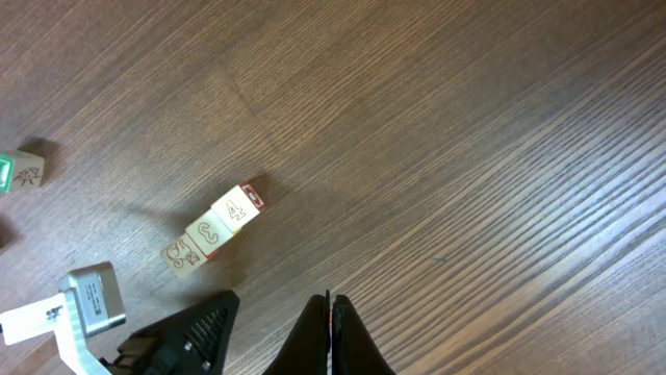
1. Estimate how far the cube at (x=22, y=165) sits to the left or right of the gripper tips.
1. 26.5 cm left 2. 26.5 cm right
1. 26.5 cm left
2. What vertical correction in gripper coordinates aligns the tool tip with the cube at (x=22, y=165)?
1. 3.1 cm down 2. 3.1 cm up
1. 3.1 cm down
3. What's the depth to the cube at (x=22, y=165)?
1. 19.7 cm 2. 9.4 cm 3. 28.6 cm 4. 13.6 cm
3. 28.6 cm
